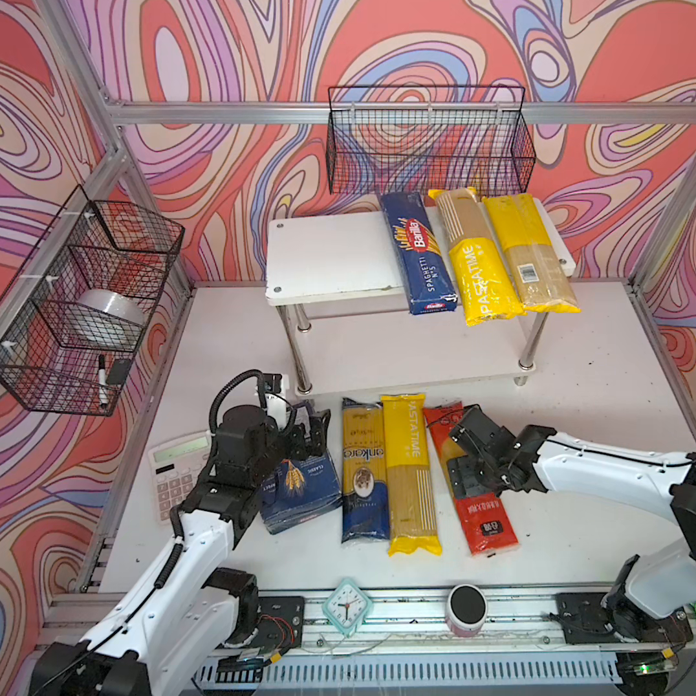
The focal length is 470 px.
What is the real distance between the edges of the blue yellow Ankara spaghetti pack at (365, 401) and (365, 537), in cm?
26.5
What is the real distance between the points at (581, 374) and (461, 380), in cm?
29.6
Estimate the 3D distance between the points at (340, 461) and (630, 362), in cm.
68.8
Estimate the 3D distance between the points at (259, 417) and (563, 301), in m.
0.466
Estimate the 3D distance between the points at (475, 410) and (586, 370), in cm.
47.5
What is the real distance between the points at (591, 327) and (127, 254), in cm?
107.6
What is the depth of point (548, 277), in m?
0.723
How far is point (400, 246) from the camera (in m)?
0.759
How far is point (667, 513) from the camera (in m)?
0.486
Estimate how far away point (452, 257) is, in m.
0.776
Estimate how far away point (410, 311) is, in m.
0.695
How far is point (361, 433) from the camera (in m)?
0.941
